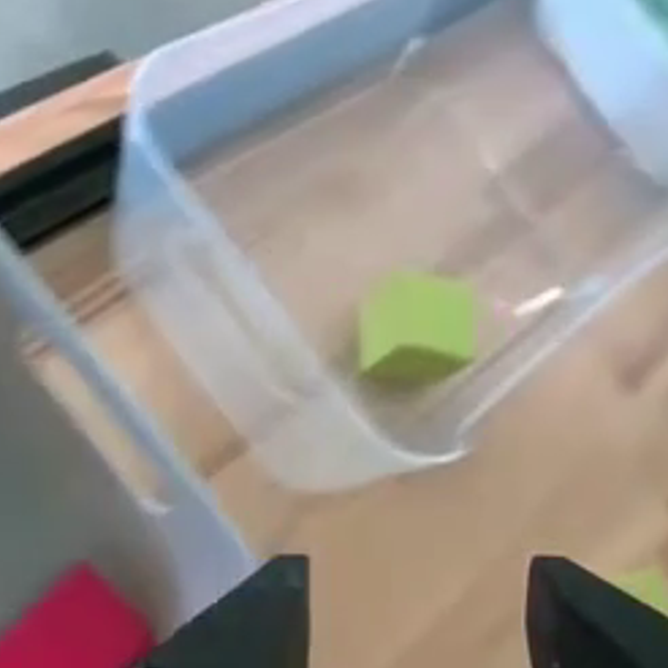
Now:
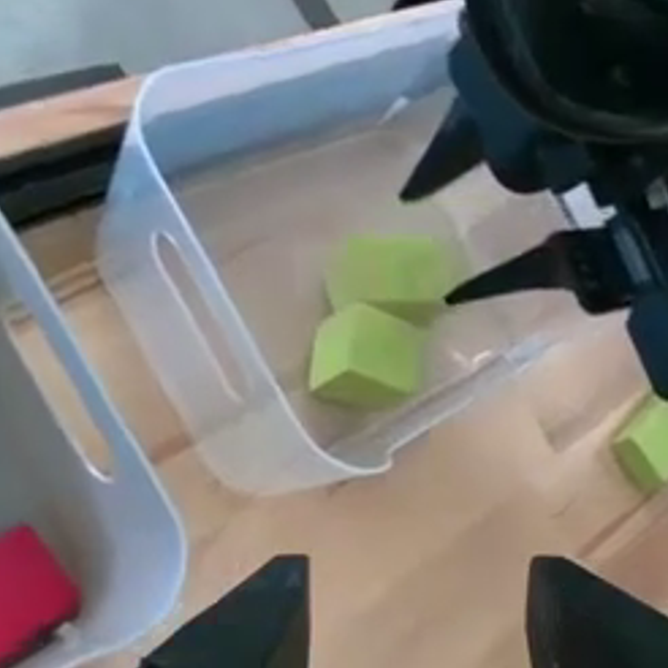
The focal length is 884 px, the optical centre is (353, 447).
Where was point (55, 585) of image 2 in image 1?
[128, 627]
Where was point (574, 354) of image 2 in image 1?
[640, 286]
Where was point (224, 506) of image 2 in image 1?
[287, 511]
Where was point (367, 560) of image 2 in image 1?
[449, 544]
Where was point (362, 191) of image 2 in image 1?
[386, 148]
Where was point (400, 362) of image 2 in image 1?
[453, 326]
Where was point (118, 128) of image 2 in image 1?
[116, 123]
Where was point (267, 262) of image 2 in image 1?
[296, 241]
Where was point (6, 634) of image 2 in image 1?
out of view
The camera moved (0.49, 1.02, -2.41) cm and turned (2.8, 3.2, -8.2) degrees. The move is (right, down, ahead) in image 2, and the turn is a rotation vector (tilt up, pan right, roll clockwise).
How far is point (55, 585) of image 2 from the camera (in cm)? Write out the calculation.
Same point in image 1: (128, 627)
Lens distortion: small
Without the rotation = (128, 627) rotated by (-2.8, -3.2, 8.2) degrees = (45, 637)
Shift in y = 637 - 585 = 52 px
Pixels from centre = 637 - 447 = 190 px
Depth = (focal length × move down - pixels from centre × move ahead) / shift = (884 × 1.02 - 190 × (-2.41)) / 52 = (901.68 - (-457.9)) / 52 = 1359.58 / 52 = 26.1 cm
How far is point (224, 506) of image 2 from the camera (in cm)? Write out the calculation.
Same point in image 1: (287, 511)
Lens distortion: small
Without the rotation = (287, 511) rotated by (-2.8, -3.2, 8.2) degrees = (225, 541)
Shift in y = 541 - 506 = 35 px
Pixels from centre = 541 - 447 = 94 px
Depth = (focal length × move down - pixels from centre × move ahead) / shift = (884 × 1.02 - 94 × (-2.41)) / 35 = (901.68 - (-226.54)) / 35 = 1128.22 / 35 = 32.2 cm
